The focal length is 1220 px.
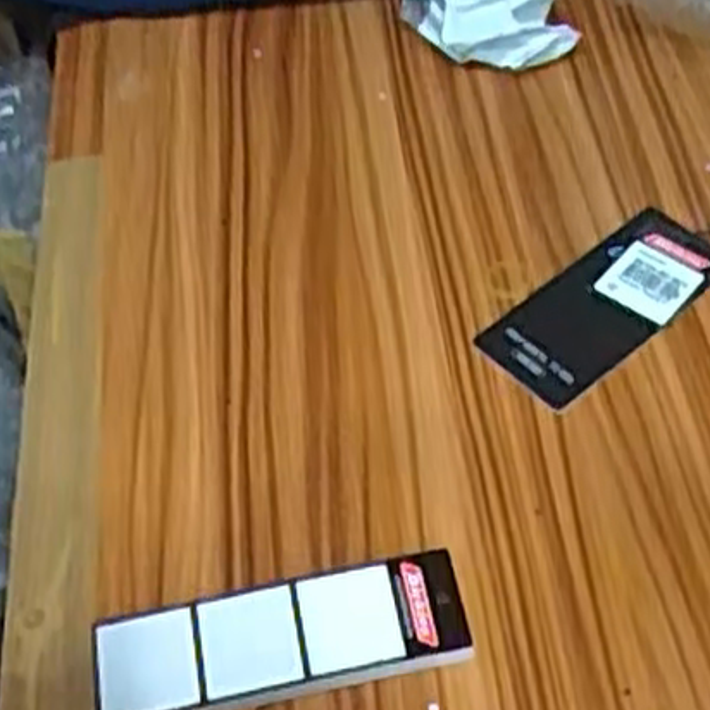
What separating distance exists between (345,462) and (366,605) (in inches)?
2.65

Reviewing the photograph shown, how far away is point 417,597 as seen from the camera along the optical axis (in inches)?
15.96

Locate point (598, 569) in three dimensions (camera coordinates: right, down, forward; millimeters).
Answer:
(85, 75, 418)

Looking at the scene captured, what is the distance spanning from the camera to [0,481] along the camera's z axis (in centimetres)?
64.7

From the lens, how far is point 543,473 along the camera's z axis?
1.459 ft

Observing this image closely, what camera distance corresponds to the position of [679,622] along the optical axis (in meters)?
0.403

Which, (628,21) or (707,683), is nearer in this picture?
(707,683)

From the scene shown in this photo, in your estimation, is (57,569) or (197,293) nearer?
(57,569)

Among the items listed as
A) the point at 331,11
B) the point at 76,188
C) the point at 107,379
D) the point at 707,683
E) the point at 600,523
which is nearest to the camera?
the point at 707,683

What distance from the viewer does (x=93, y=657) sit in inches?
16.01

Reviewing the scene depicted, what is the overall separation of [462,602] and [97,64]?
35.1 cm

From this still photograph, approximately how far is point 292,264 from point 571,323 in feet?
0.392

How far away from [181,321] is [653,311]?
0.628 feet

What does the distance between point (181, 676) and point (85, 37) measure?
356 mm

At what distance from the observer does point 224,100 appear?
584 mm

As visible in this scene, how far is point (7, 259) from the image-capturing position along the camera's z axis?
59.8 centimetres

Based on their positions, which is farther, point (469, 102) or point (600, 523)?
point (469, 102)

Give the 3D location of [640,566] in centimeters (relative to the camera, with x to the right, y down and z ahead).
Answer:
(10.0, 7.4, 41.8)

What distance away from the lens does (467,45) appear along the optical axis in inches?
22.66

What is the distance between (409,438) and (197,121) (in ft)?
0.637

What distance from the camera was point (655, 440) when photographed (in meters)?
0.448

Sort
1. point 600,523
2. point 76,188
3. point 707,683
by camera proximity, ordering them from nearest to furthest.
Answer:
point 707,683 → point 600,523 → point 76,188

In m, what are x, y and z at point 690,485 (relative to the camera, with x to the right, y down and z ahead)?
(0.123, 0.048, 0.437)
